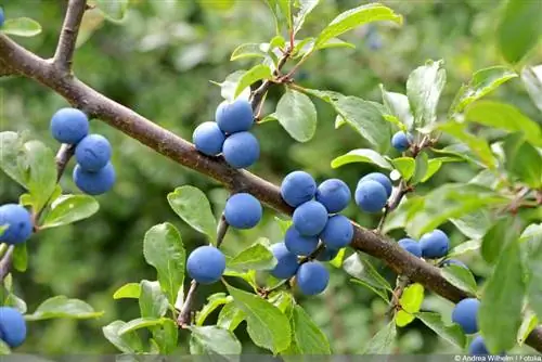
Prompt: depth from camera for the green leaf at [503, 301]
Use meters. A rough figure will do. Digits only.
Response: 0.34

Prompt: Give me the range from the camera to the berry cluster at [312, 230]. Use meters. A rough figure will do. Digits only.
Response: 0.40

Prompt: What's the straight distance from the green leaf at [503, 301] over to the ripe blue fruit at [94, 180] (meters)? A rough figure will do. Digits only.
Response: 0.14

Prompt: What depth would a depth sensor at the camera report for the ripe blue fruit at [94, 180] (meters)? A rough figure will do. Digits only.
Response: 0.42

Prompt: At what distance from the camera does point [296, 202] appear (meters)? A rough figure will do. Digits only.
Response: 0.41

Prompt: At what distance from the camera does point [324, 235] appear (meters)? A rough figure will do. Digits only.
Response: 0.40

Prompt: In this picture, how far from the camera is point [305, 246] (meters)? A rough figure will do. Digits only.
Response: 0.41

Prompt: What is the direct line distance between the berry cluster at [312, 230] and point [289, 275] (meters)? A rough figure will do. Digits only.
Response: 0.03

